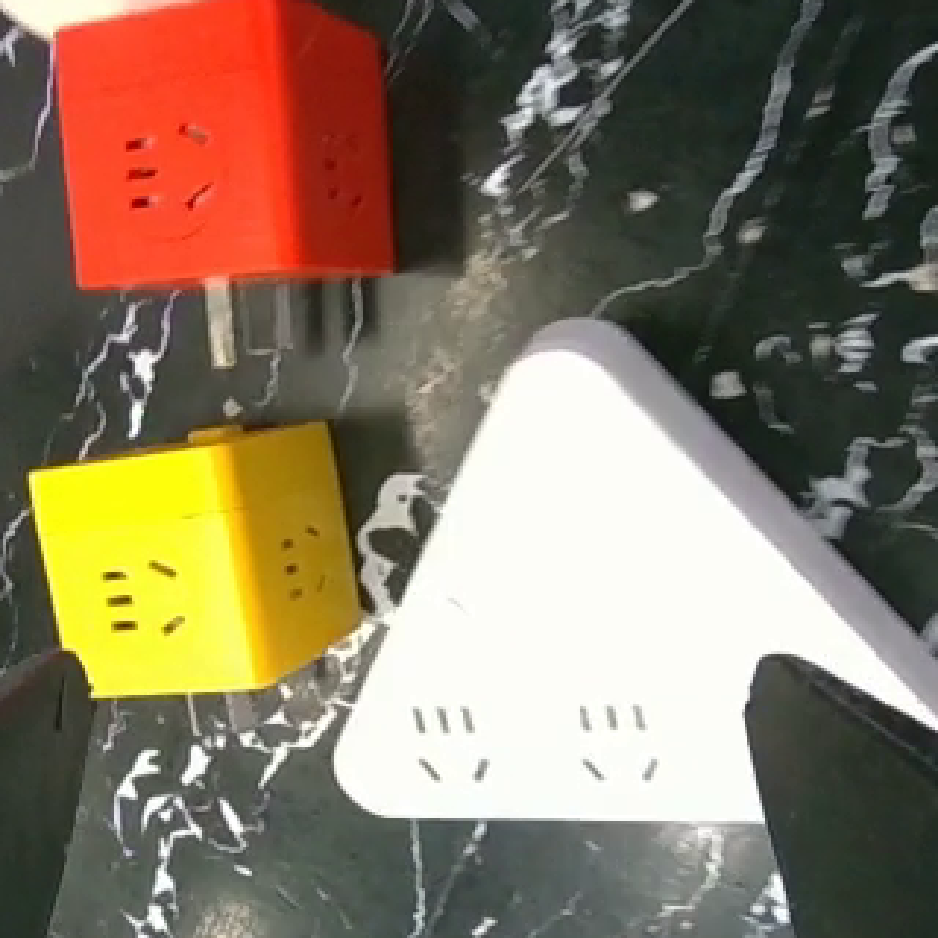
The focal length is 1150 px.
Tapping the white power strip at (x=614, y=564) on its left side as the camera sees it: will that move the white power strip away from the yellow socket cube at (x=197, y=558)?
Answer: yes
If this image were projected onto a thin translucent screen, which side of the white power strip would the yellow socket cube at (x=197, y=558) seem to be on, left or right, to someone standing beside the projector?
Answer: left
